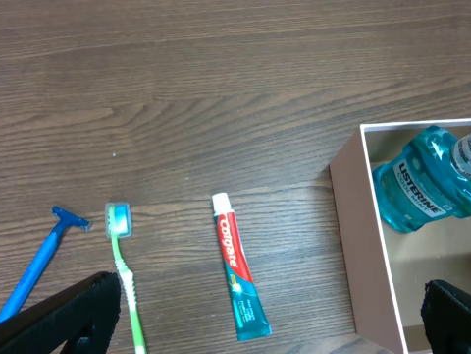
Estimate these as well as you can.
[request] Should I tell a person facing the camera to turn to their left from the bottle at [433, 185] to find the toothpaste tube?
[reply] no
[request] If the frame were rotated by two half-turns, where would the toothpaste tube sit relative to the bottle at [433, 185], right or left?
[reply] left
